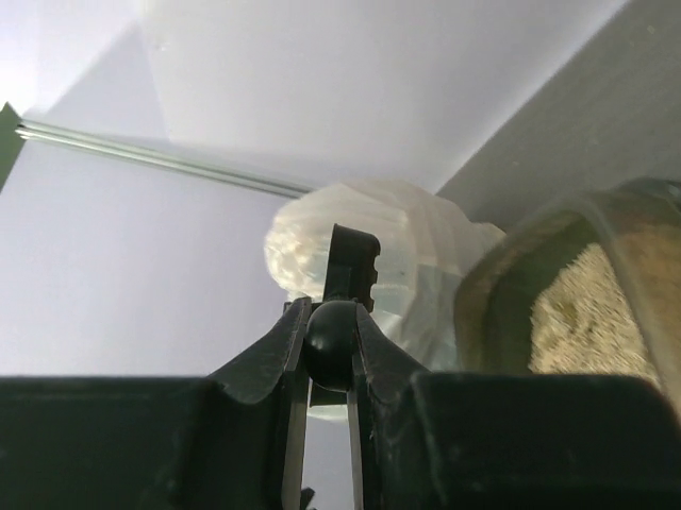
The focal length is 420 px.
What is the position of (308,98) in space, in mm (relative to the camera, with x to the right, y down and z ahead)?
(-46, -279, 720)

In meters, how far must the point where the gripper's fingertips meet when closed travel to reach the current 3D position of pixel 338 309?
0.033

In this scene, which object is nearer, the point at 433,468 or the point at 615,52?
the point at 433,468

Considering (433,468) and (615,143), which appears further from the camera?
(615,143)

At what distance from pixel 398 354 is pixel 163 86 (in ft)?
2.647

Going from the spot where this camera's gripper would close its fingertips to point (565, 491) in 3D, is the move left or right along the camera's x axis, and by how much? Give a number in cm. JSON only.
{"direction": "right", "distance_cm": 1.9}

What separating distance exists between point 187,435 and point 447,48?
649mm

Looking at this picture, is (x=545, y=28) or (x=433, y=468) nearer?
(x=433, y=468)

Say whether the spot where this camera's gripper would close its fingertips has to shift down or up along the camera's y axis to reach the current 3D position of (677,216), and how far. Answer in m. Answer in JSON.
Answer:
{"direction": "up", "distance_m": 0.044}

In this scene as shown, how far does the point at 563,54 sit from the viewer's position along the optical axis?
1.787ft

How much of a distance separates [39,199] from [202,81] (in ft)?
1.623

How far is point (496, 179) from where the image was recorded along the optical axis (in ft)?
2.119

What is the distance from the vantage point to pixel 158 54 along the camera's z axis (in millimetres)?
681

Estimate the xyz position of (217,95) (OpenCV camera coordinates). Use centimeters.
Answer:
(-21.2, -29.8, 75.2)

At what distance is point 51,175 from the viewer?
93.0 cm

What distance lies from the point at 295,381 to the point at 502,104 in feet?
2.246

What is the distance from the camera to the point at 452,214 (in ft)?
1.671

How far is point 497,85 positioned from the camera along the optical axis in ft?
2.047

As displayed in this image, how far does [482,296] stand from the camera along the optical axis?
0.466 metres

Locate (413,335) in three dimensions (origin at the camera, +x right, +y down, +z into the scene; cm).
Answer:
(8.3, 7.9, 44.0)

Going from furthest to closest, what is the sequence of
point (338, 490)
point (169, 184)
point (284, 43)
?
1. point (169, 184)
2. point (338, 490)
3. point (284, 43)

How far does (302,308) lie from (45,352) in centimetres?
92.1

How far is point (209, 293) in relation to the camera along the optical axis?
0.927 meters

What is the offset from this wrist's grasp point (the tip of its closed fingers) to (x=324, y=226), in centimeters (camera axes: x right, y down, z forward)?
(-0.8, -4.8, 23.8)

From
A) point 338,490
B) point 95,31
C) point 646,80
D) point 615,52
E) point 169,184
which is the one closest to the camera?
point 646,80

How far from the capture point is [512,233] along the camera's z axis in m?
0.357

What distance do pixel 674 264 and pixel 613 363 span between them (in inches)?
5.50
